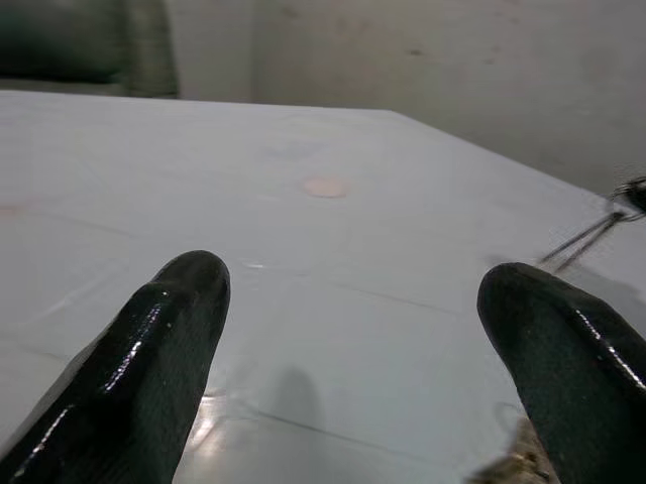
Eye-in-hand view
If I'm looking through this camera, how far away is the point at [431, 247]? It's roughly 34.7 centimetres from the lens.
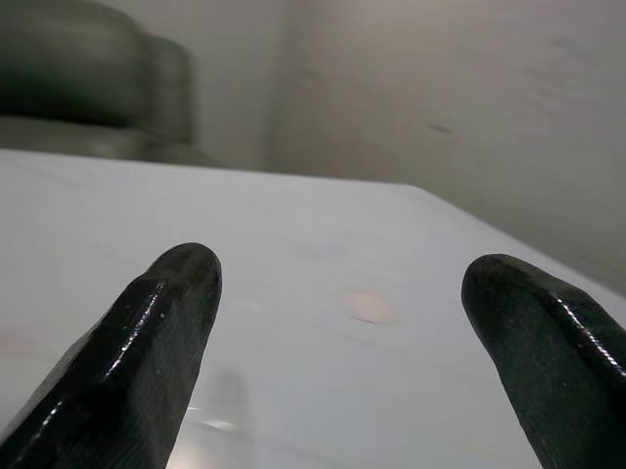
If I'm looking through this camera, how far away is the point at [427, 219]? It's roughly 74.4 centimetres from the lens.
